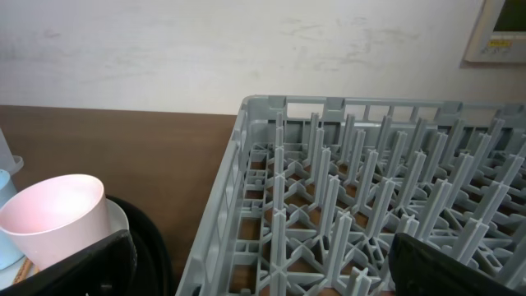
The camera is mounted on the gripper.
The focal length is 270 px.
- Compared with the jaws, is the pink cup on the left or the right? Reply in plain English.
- For alignment with the pink cup, the direction of travel is left.
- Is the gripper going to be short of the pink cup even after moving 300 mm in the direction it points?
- No.
